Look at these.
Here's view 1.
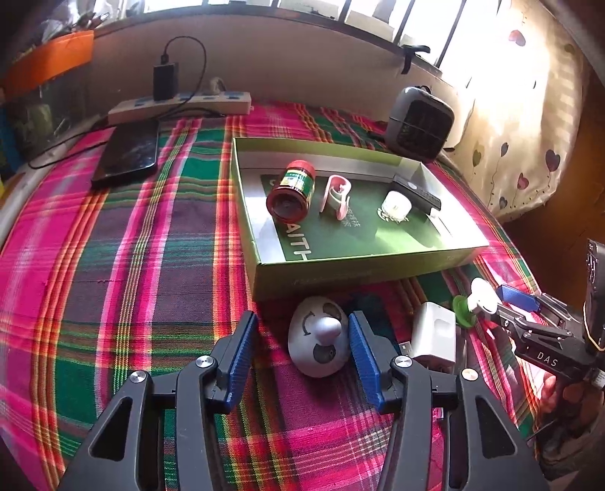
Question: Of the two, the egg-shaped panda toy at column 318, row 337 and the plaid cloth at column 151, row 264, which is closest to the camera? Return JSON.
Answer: {"value": "egg-shaped panda toy"}

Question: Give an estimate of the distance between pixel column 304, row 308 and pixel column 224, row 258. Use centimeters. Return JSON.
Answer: {"value_cm": 6.4}

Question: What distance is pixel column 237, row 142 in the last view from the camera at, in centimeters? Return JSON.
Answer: {"value_cm": 18.7}

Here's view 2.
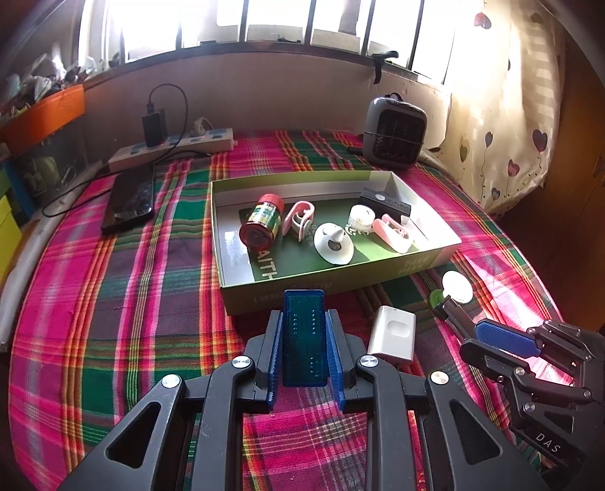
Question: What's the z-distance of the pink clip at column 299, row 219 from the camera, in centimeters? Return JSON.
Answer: {"value_cm": 22.9}

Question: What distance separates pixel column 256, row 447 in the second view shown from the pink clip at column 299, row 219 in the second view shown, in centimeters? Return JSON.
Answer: {"value_cm": 19.8}

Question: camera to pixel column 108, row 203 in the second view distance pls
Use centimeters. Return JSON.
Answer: {"value_cm": 23.0}

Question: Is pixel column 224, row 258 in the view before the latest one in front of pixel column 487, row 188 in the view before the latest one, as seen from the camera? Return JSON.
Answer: {"value": true}

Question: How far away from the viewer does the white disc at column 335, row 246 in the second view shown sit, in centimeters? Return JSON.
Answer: {"value_cm": 19.9}

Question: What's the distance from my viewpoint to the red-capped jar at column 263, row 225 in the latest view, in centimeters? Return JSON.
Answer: {"value_cm": 19.0}

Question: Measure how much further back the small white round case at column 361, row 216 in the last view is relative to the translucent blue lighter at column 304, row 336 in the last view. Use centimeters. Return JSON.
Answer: {"value_cm": 12.2}

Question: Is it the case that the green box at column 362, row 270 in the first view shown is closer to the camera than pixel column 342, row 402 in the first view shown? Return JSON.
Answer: {"value": false}

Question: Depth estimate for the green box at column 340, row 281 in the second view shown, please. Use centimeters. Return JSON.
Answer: {"value_cm": 17.5}

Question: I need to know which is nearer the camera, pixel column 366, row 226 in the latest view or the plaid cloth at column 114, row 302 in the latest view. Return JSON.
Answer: {"value": "plaid cloth at column 114, row 302 in the latest view"}

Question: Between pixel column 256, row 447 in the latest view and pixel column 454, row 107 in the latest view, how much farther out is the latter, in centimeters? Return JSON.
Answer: {"value_cm": 33.8}

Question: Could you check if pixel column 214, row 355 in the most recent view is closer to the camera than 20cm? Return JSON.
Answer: {"value": true}

